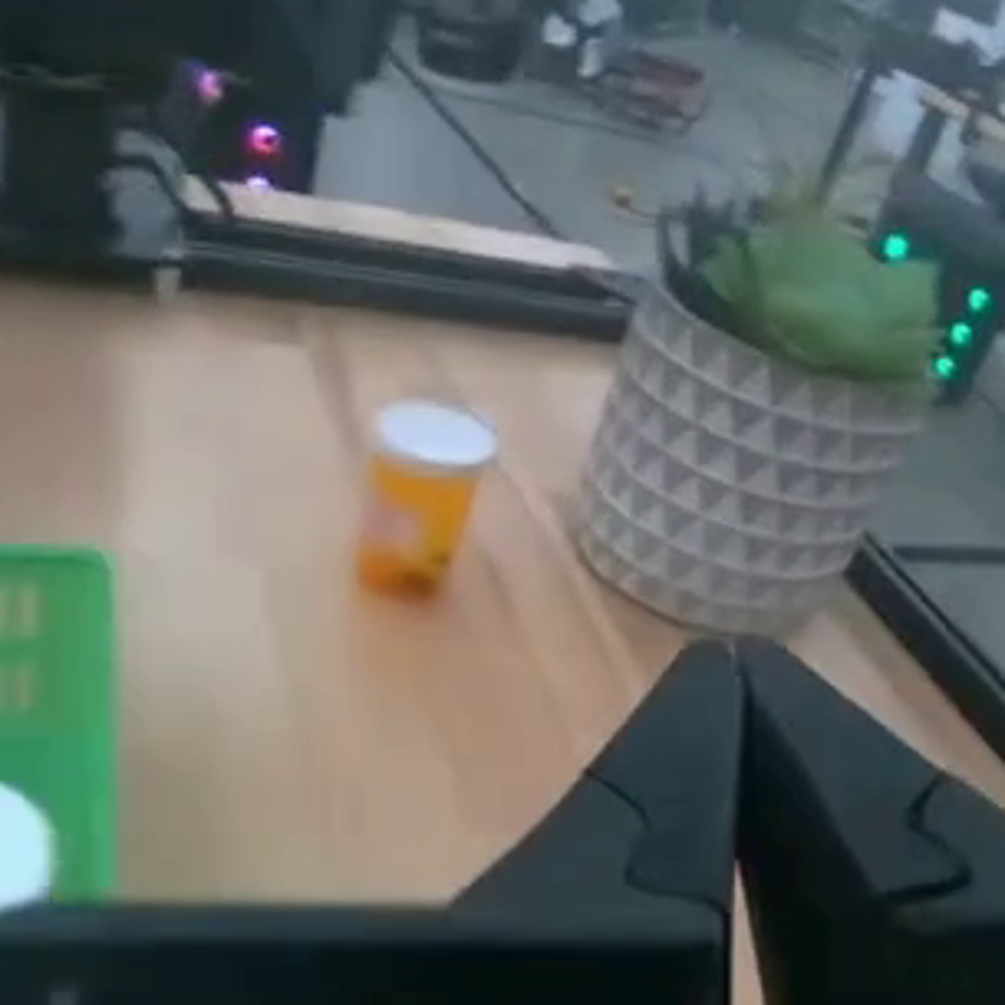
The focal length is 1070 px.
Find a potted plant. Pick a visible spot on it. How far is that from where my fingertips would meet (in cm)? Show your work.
Where the fingertips would meet: at (729, 710), depth ≈ 10.9 cm
Potted plant: at (766, 410), depth ≈ 41.7 cm
Forward = object depth − fingertip depth = 41.7 − 10.9 = 30.8 cm
Right of the fingertips ≈ 4.4 cm
Down from the fingertips ≈ -6.4 cm
Distance = √(forward² + right² + down²) = √(30.8² + 4.4² + (-6.4)²) = 31.8 cm
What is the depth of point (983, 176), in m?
3.618
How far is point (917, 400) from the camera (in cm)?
43.2
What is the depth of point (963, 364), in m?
3.598
